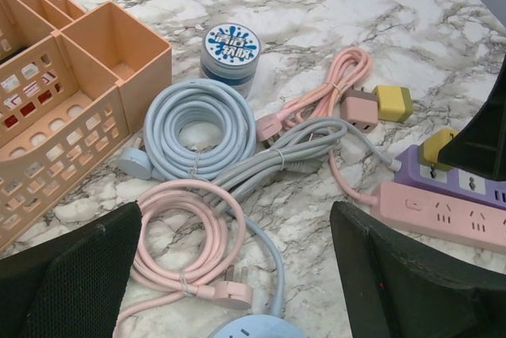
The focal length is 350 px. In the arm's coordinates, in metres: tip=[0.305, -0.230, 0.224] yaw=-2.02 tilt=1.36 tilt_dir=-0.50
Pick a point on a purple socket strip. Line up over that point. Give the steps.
Purple socket strip: pixel (504, 195)
Going straight down, the gripper lands at: (203, 282)
Gap right in the picture ≈ 0.345 m
Gap up in the picture ≈ 0.101 m
Picture right, in the arm's axes = (cos(yaw), sin(yaw)) = (cos(-2.02), sin(-2.02)) = (-0.434, -0.901)
Picture up, in the arm's axes = (-sin(yaw), cos(yaw)) = (0.901, -0.434)
Move = gap right × picture right + gap up × picture up = 0.345 × (-0.434, -0.901) + 0.101 × (0.901, -0.434) = (-0.059, -0.355) m
Goal = tip + move = (0.305, -0.230) + (-0.059, -0.355) = (0.246, -0.585) m
Length of the move = √((-0.059)² + (-0.355)²) = 0.360 m
Already lined up (within 0.02 m)? 0.360 ≥ 0.02, so no
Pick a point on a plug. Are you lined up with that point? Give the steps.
Plug: pixel (394, 98)
Going straight down, the gripper lands at: (203, 282)
Gap right in the picture ≈ 0.229 m
Gap up in the picture ≈ 0.227 m
Picture right, in the arm's axes = (cos(yaw), sin(yaw)) = (cos(-2.02), sin(-2.02)) = (-0.434, -0.901)
Picture up, in the arm's axes = (-sin(yaw), cos(yaw)) = (0.901, -0.434)
Move = gap right × picture right + gap up × picture up = 0.229 × (-0.434, -0.901) + 0.227 × (0.901, -0.434) = (0.105, -0.305) m
Goal = tip + move = (0.305, -0.230) + (0.105, -0.305) = (0.410, -0.535) m
Length of the move = √(0.105² + (-0.305)²) = 0.323 m
Lined up (within 0.02 m)? 0.323 ≥ 0.02, so no
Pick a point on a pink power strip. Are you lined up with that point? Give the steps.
Pink power strip: pixel (416, 210)
Going straight down, the gripper lands at: (203, 282)
Gap right in the picture ≈ 0.225 m
Gap up in the picture ≈ 0.077 m
Picture right, in the arm's axes = (cos(yaw), sin(yaw)) = (cos(-2.02), sin(-2.02)) = (-0.434, -0.901)
Picture up, in the arm's axes = (-sin(yaw), cos(yaw)) = (0.901, -0.434)
Move = gap right × picture right + gap up × picture up = 0.225 × (-0.434, -0.901) + 0.077 × (0.901, -0.434) = (-0.028, -0.236) m
Goal = tip + move = (0.305, -0.230) + (-0.028, -0.236) = (0.277, -0.466) m
Length of the move = √((-0.028)² + (-0.236)²) = 0.238 m
Lined up (within 0.02 m)? 0.238 ≥ 0.02, so no
